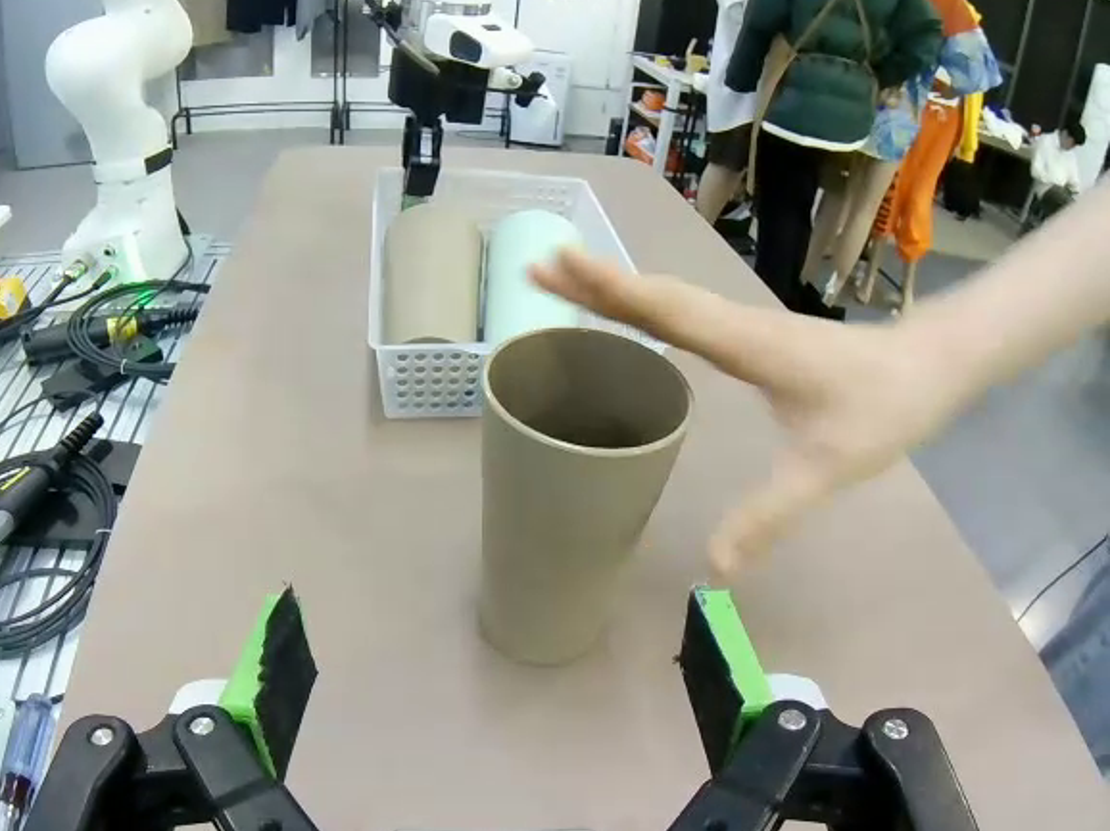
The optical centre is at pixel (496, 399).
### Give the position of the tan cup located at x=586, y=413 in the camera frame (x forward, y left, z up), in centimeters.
(33.1, -4.2, -0.1)

